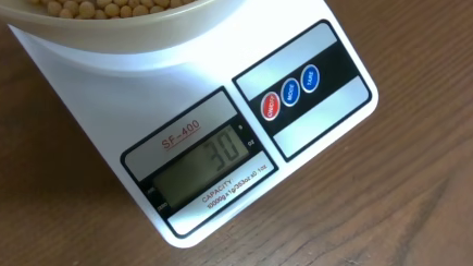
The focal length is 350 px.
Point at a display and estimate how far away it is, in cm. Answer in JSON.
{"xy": [220, 153], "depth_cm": 19.2}
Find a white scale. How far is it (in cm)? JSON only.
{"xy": [208, 115], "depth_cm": 19.0}
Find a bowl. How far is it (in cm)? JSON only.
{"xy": [149, 33], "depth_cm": 11.8}
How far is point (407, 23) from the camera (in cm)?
23.4
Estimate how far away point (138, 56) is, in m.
0.182
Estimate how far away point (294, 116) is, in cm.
20.0
